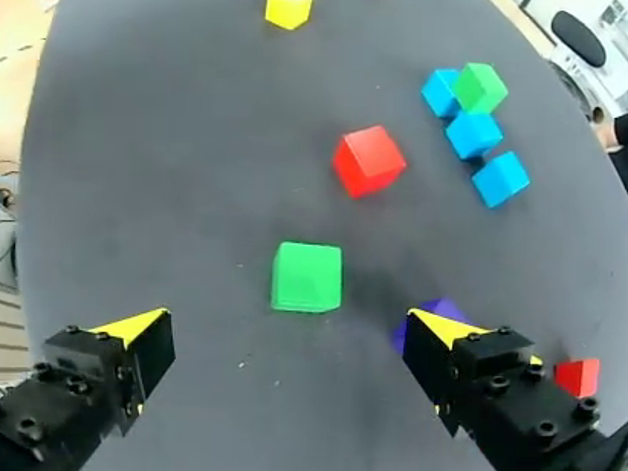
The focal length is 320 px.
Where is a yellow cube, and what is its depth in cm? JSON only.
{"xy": [288, 2], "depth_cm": 24.3}
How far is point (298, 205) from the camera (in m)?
0.193
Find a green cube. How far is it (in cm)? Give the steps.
Pixel: (306, 266)
Edge pixels: (274, 275), (341, 280)
Size in the image = √((341 - 274)² + (280 - 275)²) = 67 px
Real size ≈ 3.1 cm
Distance = focal length × real size / size in the image = 320 × 3.1 / 67 = 14.8 cm
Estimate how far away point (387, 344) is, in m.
0.165
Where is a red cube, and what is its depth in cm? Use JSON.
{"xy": [370, 162], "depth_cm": 17.9}
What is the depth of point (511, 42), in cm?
36.1
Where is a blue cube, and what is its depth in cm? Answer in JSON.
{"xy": [501, 178], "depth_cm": 20.0}
